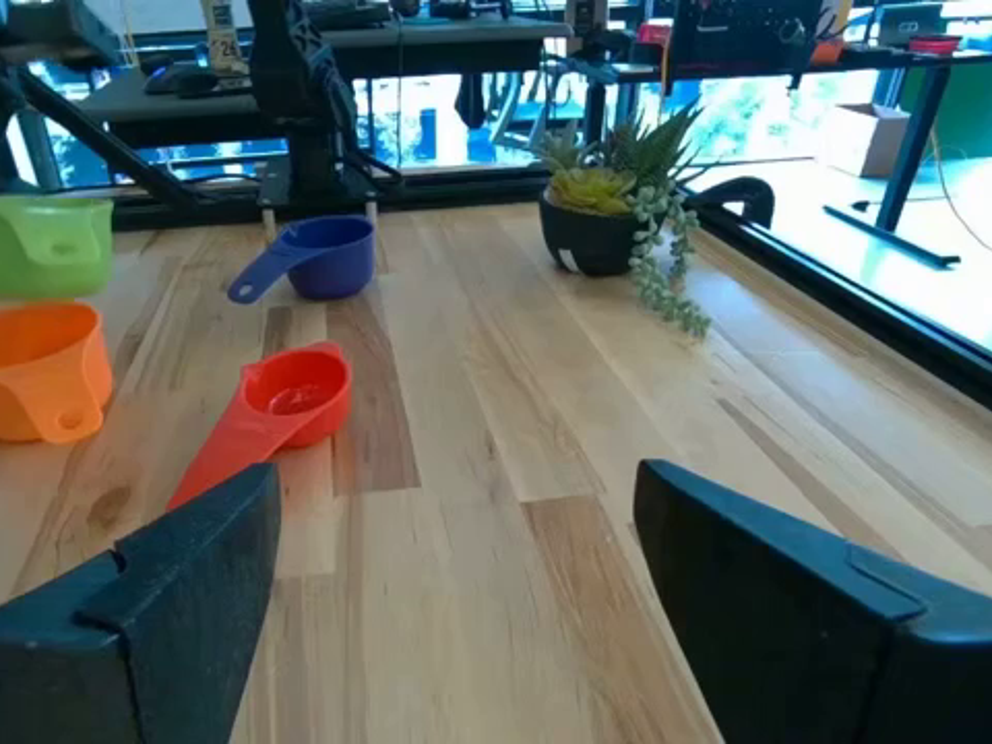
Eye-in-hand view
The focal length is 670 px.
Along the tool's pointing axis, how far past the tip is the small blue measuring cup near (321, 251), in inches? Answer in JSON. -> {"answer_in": 15.9}
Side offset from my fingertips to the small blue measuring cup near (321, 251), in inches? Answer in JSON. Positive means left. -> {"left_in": 2.8}
